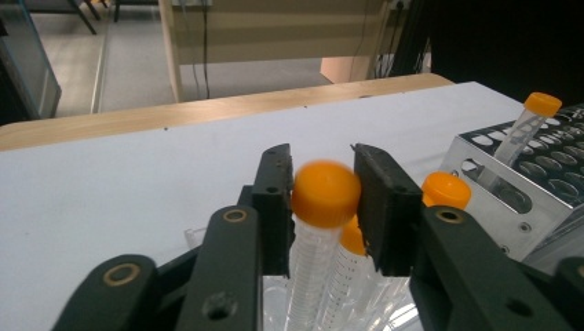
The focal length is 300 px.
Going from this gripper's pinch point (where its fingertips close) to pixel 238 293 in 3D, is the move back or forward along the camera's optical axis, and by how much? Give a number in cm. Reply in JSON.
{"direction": "back", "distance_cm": 6.3}

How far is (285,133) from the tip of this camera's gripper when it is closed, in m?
0.281

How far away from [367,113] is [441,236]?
1.343 ft

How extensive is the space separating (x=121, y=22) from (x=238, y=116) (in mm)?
3554

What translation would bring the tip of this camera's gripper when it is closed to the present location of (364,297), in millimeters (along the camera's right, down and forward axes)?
(24, 60, 28)

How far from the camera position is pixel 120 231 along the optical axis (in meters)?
0.247

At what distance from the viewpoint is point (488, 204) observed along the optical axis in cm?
26.4

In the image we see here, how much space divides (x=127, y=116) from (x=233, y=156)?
19.9cm

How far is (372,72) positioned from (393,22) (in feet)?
0.965

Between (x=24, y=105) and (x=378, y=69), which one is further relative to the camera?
(x=378, y=69)

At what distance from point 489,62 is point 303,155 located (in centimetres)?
119.5

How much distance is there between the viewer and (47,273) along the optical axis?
0.212 metres

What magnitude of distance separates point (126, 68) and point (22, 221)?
2367 millimetres

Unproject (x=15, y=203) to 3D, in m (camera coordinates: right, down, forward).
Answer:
(-0.240, 0.033, 0.258)

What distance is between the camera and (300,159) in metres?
0.347

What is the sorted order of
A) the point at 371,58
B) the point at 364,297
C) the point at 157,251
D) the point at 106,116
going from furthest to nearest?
1. the point at 371,58
2. the point at 106,116
3. the point at 157,251
4. the point at 364,297

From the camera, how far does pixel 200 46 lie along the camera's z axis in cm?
141.6

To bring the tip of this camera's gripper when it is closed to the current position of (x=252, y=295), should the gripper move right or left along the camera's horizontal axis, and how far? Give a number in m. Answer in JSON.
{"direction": "left", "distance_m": 0.016}

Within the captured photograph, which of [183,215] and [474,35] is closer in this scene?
[183,215]

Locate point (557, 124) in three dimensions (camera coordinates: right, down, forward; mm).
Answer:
(279, -43, 312)

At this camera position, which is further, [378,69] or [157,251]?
[378,69]

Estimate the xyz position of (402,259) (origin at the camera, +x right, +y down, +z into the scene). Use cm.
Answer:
(2.9, 2.5, 7.9)

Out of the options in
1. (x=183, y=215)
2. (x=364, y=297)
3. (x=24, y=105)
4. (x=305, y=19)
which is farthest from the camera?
(x=305, y=19)

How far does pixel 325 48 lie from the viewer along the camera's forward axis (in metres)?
1.677

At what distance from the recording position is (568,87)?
0.954 meters

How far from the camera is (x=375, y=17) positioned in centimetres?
166.2

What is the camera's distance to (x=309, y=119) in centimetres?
42.4
